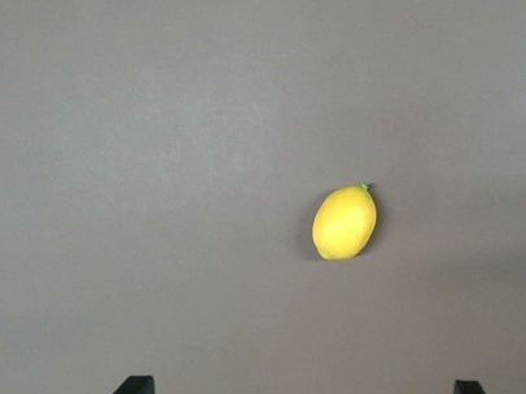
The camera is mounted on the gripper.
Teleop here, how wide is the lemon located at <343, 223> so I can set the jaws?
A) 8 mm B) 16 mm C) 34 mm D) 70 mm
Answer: D) 70 mm
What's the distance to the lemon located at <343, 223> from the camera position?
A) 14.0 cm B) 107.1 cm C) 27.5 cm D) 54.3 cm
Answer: D) 54.3 cm
